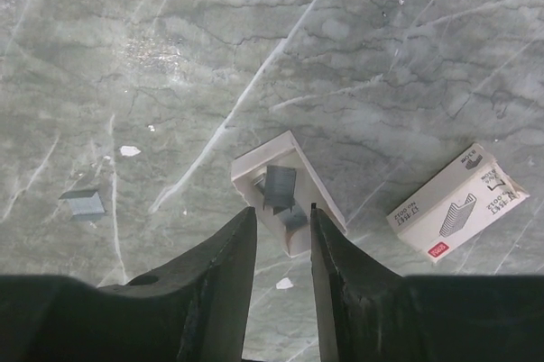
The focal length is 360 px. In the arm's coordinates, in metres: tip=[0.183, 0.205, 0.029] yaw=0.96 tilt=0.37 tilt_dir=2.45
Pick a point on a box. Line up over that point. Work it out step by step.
Box: at (472, 192)
Going straight down, the gripper lands at: (282, 205)
Error right in the image ≈ 0.081 m
Error up in the image ≈ 0.007 m
Image right, in the arm's axes = (cos(yaw), sin(yaw)) = (cos(0.96), sin(0.96)) = (0.574, 0.819)
Image up, in the arm's axes = (-sin(yaw), cos(yaw)) = (-0.819, 0.574)
Move = error right × image right + error up × image up = 0.081 × (0.574, 0.819) + 0.007 × (-0.819, 0.574) = (0.041, 0.070) m
Goal = tip + move = (0.183, 0.205) + (0.041, 0.070) = (0.224, 0.275) m
Distance to move = √(0.041² + 0.070²) = 0.081 m
Lined up already (within 0.02 m)? 0.081 ≥ 0.02, so no
